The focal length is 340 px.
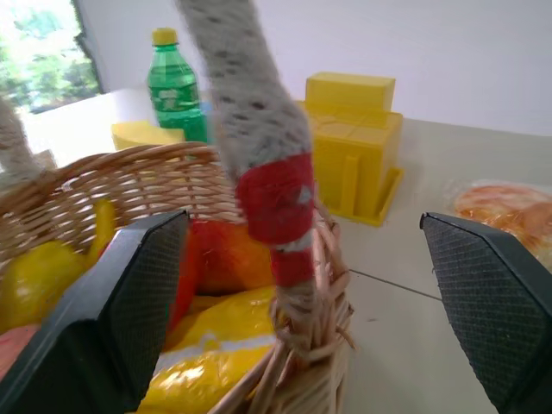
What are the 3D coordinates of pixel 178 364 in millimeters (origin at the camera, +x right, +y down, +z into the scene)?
(-44, 74, 159)

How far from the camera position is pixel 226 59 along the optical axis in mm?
75

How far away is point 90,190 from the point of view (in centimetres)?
24.4

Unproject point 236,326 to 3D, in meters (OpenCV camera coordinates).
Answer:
(-0.019, 0.063, 0.179)

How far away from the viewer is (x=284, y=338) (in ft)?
0.348

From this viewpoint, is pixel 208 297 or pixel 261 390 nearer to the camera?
pixel 261 390

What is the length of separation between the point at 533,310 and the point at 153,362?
0.245ft

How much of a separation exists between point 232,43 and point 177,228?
4.7 cm

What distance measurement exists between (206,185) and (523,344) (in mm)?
240

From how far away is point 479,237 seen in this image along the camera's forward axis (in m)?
0.074

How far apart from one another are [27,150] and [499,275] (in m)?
0.245

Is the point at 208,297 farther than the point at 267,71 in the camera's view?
Yes

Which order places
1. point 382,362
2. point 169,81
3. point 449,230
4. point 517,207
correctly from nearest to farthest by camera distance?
point 449,230
point 382,362
point 517,207
point 169,81

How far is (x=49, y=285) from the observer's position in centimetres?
19.7

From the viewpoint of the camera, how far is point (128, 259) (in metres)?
0.068

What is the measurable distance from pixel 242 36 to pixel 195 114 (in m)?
0.362

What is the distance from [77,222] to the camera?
0.785 feet

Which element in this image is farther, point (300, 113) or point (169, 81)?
point (169, 81)

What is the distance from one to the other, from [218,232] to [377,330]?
12.6 centimetres

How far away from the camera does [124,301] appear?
2.45 inches

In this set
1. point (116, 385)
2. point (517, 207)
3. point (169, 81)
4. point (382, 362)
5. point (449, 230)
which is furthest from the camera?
point (169, 81)

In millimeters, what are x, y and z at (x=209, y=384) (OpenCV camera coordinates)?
(-27, 75, 143)

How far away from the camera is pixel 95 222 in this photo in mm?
242
